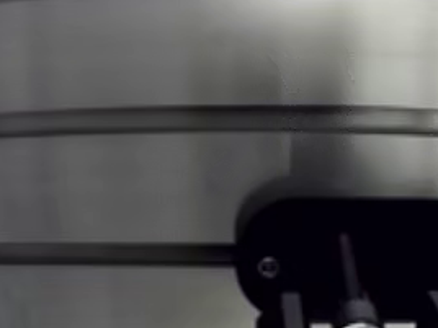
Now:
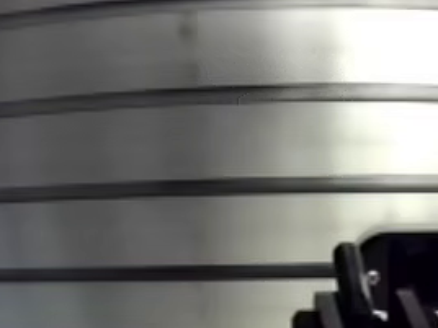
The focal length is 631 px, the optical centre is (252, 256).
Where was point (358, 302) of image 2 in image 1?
moved
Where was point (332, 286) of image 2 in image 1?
[215, 280]
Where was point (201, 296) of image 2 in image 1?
[28, 289]
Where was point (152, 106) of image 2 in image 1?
out of view
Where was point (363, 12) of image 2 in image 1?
out of view
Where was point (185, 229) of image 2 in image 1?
out of view
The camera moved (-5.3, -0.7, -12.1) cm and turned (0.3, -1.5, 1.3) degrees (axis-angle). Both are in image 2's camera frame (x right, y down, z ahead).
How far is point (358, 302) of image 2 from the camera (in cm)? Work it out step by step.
Same point in image 1: it moved, so can't triangulate
Estimated depth ≈ 17.8 cm
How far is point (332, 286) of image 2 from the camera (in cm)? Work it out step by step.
Same point in image 1: (215, 280)
Lens distortion: small
Corrected for the turn = (215, 280) rotated by (-0.3, 1.5, -1.3) degrees = (232, 284)
Parallax in x = 232 − 332 = -100 px
Pixels from centre = 232 − 252 = -20 px
Depth = (focal length × move right − pixels from centre × move ahead) ÷ parallax = (631 × (-5.3) − (-20) × (-12.1)) ÷ (-100) = (-3344.3 − 242) ÷ (-100) = -3586.3 ÷ (-100) = 35.9 cm
